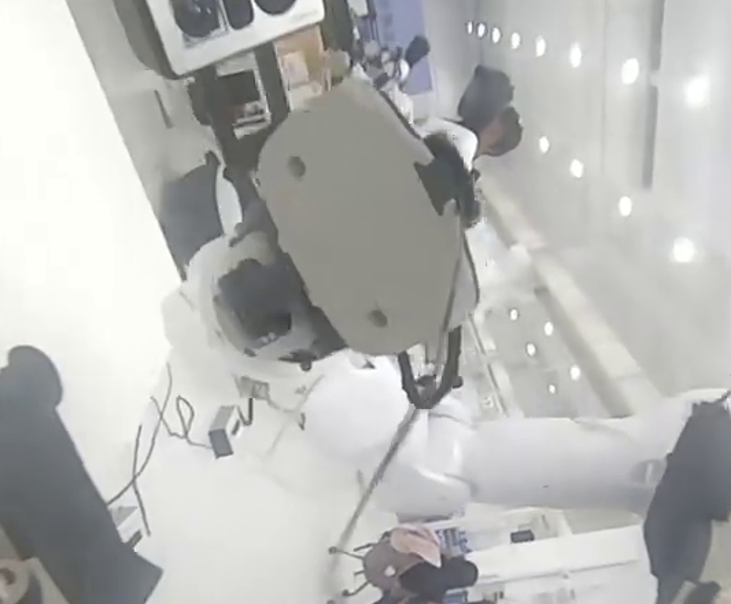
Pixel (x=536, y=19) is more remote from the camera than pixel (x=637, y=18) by 107 centimeters.
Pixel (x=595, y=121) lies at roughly 636 centimeters from the camera.
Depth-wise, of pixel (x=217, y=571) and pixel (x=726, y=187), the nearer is pixel (x=217, y=571).
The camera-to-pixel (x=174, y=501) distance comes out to 206 centimeters.
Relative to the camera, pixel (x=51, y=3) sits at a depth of 64 centimeters.
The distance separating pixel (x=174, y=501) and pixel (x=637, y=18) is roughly 561 centimeters.
